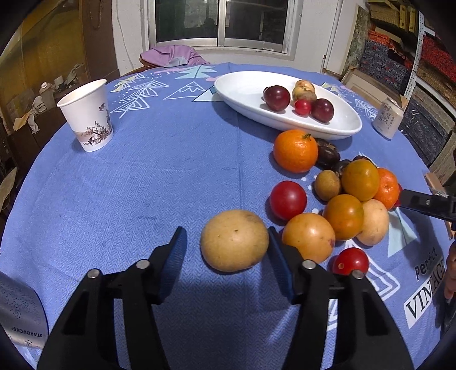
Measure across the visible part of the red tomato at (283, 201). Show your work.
Actual size ≈ 3.1 cm
Edges: (270, 210), (304, 189)
Apparent size = √((304 - 270)² + (210 - 189)²) = 40 px
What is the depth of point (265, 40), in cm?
102.7
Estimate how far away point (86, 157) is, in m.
0.176
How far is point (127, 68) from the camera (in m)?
0.960
